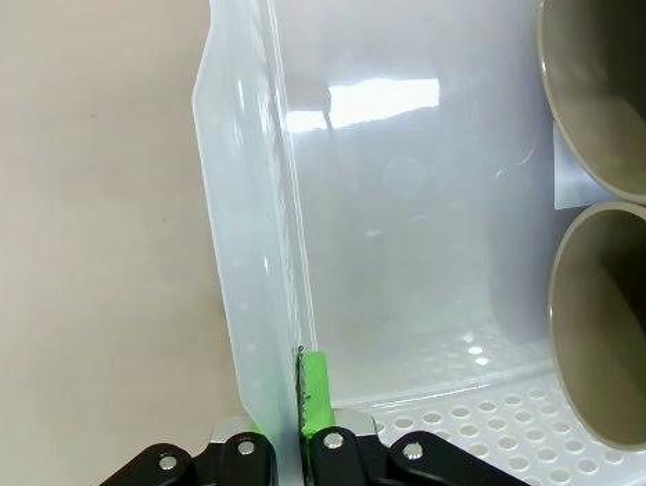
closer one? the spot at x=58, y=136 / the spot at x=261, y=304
The spot at x=261, y=304
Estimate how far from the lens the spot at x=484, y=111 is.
7.4 inches
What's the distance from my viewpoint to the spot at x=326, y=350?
8.3 inches
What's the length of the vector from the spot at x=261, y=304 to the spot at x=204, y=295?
4.2 inches
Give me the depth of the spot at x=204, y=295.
8.1 inches
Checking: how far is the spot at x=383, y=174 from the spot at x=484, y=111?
1.9 inches
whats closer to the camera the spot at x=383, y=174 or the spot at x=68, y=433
The spot at x=383, y=174
